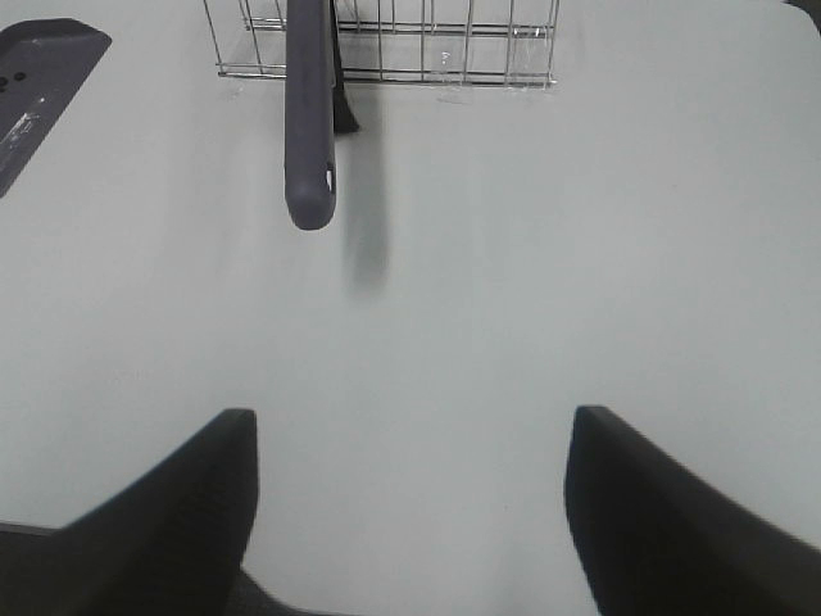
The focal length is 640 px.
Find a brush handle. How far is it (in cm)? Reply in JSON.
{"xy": [309, 54], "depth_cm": 36.3}
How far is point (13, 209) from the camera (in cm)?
48.4
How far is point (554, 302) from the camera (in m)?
0.42
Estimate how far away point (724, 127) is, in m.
0.53
